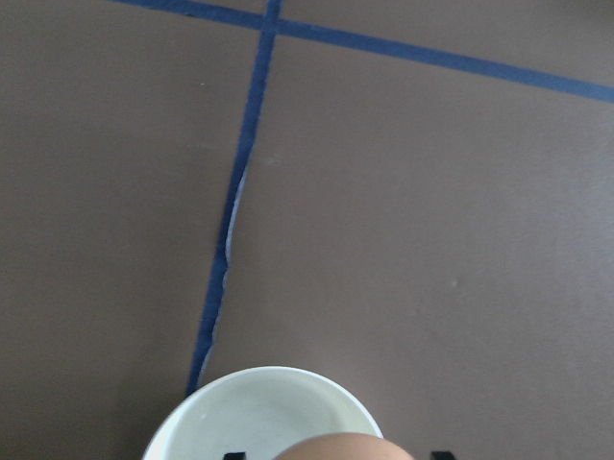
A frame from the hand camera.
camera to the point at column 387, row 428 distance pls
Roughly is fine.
That's 28 centimeters.

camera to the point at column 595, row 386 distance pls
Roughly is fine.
That's 31 centimeters.

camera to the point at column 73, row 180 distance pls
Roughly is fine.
That's 26 centimeters.

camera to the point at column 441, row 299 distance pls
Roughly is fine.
That's 29 centimeters.

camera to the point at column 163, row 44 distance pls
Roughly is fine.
That's 28 centimeters.

